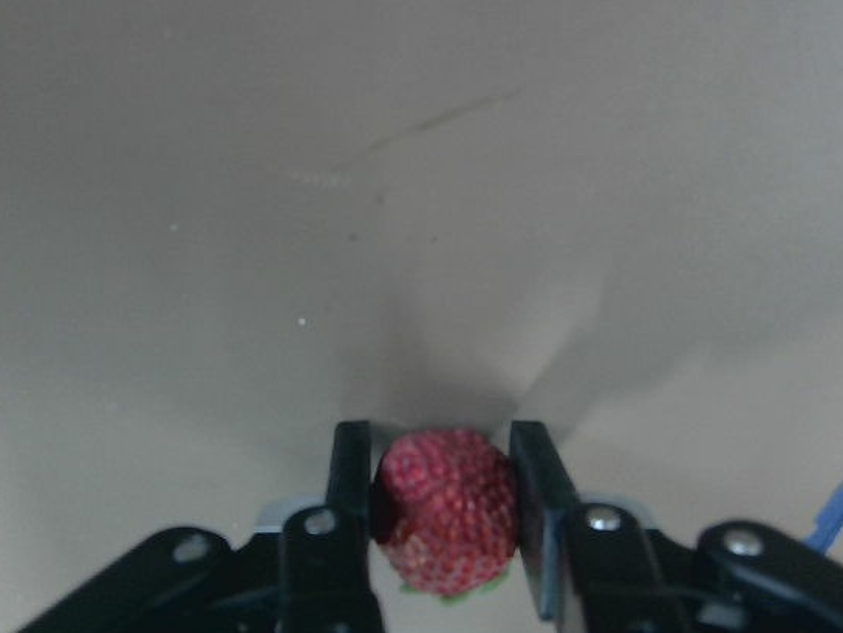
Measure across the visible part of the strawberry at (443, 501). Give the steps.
Actual size ~ 3.2 cm
Edge pixels: (439, 430), (449, 597)
Size in pixels = sqrt((449 - 439)**2 + (597 - 430)**2) = 167 px
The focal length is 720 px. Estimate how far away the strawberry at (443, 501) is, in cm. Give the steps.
Distance from the camera = focal length * actual size / size in pixels = 720 * 3.2 / 167 = 13.8 cm
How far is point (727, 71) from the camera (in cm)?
10.7
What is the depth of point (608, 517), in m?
0.111
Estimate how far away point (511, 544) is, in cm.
13.8
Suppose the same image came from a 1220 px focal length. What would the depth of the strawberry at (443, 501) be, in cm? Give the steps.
Distance from the camera = focal length * actual size / size in pixels = 1220 * 3.2 / 167 = 23.4 cm
